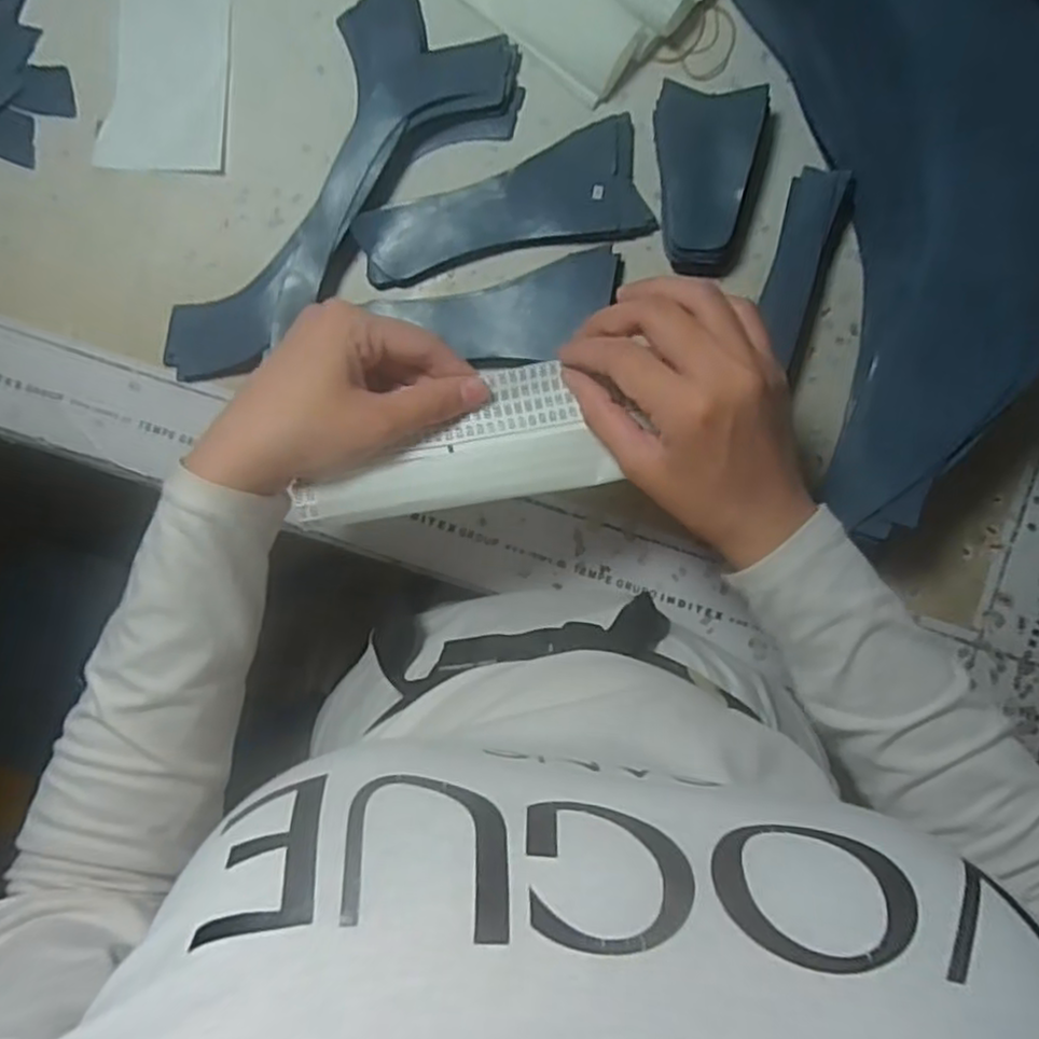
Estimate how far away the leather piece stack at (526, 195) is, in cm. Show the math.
Edge pixels: (355, 242), (633, 172)
True size ~ 16.8 cm
Size in the image = sqrt((633 - 355)**2 + (242 - 172)**2) = 287 px
Focal length ~ 760 px
Depth = focal length * true size / size in the image = 760 * 16.8 / 287 = 44.5 cm
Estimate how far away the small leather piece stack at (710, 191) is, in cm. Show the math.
Edge pixels: (711, 93), (703, 276)
True size ~ 10.5 cm
Size in the image = sqrt((711 - 703)**2 + (276 - 93)**2) = 183 px
Depth = focal length * true size / size in the image = 760 * 10.5 / 183 = 43.6 cm
